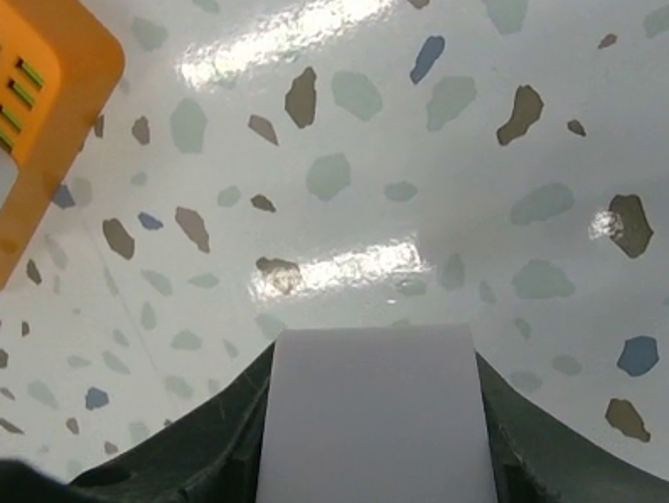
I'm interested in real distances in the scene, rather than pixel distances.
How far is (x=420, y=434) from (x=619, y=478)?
0.028m

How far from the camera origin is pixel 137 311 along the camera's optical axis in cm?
30.1

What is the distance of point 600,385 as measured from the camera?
0.221 meters

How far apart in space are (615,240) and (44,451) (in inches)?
12.73

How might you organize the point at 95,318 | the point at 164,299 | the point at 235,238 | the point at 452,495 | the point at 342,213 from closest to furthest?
the point at 452,495 < the point at 342,213 < the point at 235,238 < the point at 164,299 < the point at 95,318

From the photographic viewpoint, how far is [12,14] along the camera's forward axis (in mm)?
227

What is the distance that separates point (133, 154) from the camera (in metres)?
0.268

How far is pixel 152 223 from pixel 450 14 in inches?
5.80

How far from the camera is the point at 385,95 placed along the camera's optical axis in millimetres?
215

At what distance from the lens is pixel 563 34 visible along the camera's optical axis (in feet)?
0.612

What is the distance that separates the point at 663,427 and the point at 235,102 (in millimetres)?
187

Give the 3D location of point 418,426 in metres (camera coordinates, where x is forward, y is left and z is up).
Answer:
(0.092, -0.012, -0.024)

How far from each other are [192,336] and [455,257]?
0.419 ft

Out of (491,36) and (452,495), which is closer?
(452,495)

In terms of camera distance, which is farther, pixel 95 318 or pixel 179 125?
pixel 95 318

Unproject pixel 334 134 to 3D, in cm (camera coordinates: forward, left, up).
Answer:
(22.8, 0.0, 4.0)

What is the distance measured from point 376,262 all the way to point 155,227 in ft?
0.317

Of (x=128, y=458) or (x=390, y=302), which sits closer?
(x=128, y=458)

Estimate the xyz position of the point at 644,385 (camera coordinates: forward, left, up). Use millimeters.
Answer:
(214, -104, -45)

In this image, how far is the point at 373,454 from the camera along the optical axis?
0.290 ft

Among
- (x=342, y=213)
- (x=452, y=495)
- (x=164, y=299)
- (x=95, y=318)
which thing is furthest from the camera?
(x=95, y=318)

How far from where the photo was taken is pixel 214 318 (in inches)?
11.15

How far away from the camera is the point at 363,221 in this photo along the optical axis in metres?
0.236
